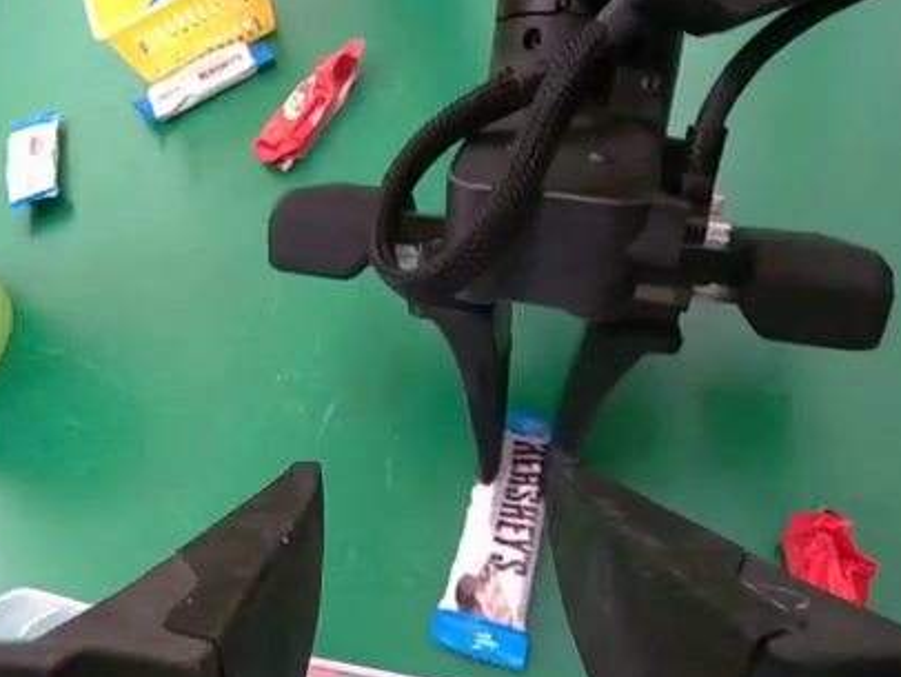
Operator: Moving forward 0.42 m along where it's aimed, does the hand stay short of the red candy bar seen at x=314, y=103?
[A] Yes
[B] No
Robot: B
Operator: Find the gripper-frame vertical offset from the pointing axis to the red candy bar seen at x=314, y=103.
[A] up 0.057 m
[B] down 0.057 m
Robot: A
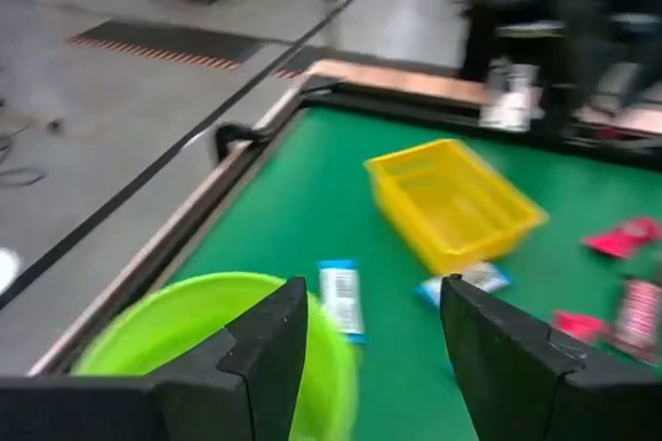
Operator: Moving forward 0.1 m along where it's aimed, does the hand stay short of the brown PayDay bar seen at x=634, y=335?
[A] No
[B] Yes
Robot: B
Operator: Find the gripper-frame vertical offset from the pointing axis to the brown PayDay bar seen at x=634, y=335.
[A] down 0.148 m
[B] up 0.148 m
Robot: A
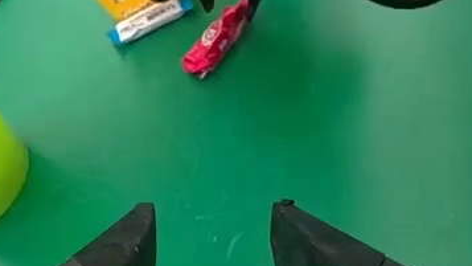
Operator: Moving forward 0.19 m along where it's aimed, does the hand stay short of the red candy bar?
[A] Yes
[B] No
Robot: A
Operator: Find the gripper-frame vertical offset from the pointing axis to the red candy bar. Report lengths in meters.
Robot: up 0.019 m
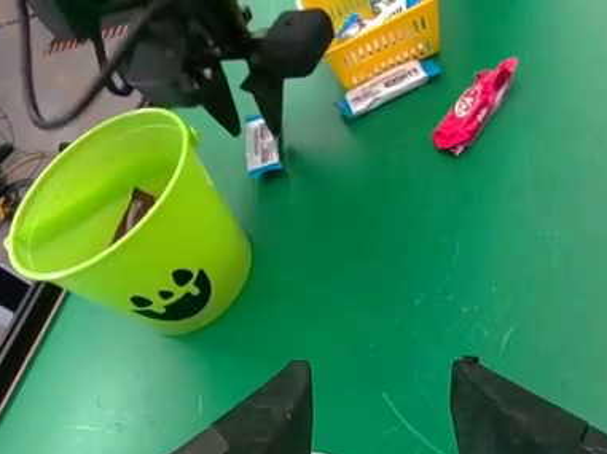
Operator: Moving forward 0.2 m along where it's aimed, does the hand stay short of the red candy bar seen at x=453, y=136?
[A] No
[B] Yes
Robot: B
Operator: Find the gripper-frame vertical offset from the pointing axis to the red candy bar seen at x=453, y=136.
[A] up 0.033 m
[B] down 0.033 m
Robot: A
